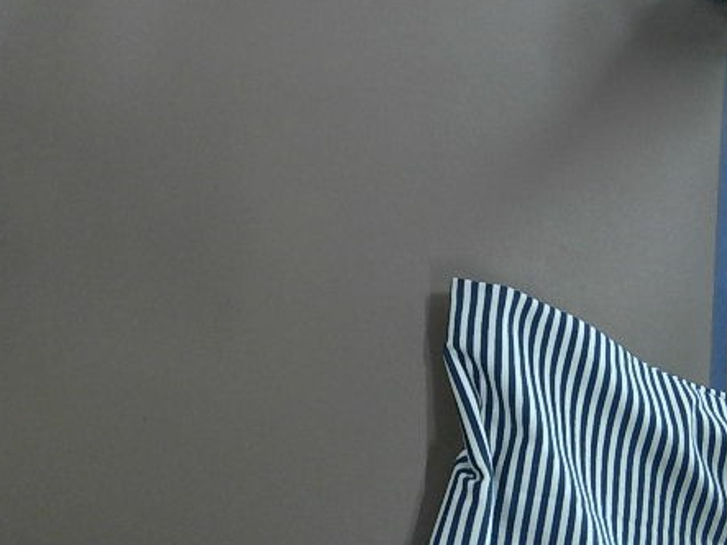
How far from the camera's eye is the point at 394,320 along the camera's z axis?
34.6 centimetres

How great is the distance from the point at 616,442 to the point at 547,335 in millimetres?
59

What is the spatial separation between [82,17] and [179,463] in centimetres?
20.3

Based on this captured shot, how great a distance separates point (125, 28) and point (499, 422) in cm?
24.5

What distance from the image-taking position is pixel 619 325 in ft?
1.228

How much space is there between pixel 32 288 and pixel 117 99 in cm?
9.1

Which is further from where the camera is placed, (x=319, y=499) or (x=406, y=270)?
(x=406, y=270)

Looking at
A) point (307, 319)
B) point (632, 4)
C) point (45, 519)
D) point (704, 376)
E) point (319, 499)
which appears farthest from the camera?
point (632, 4)

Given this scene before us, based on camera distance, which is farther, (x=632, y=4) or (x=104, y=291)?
(x=632, y=4)

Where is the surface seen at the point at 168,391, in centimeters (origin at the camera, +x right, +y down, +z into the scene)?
(-7.9, 4.8, 31.4)

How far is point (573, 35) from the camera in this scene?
1.363 ft

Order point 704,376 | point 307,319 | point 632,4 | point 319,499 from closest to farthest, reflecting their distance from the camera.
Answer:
point 319,499, point 307,319, point 704,376, point 632,4

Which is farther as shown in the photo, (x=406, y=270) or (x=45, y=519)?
(x=406, y=270)

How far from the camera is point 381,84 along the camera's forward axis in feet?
1.239

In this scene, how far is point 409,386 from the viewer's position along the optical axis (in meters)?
0.340

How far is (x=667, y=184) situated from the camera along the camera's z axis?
403 mm

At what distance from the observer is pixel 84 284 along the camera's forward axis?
0.318 m

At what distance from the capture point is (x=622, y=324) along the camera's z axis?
14.75 inches

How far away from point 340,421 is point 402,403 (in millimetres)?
29

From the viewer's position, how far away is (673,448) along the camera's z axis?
13.96 inches

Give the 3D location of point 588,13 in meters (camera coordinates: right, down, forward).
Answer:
(0.126, -0.145, 0.423)

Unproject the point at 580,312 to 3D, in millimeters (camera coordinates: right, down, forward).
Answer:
(107, 20, 371)

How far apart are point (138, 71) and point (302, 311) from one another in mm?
131
